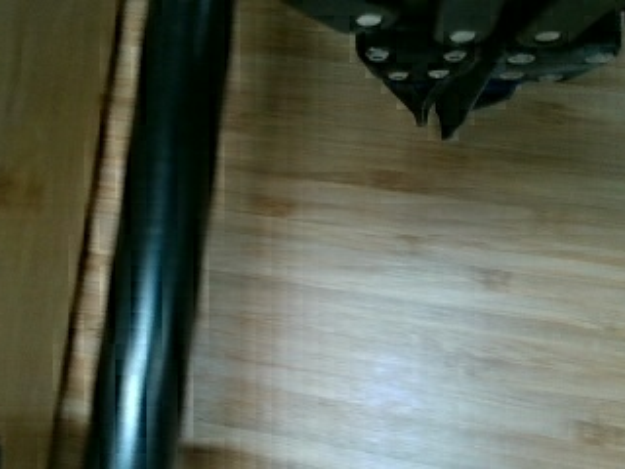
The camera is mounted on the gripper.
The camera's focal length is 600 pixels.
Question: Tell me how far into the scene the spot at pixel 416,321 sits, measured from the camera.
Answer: 20.4cm

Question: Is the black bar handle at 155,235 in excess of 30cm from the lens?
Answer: no

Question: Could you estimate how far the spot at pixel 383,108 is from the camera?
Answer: 21.3cm

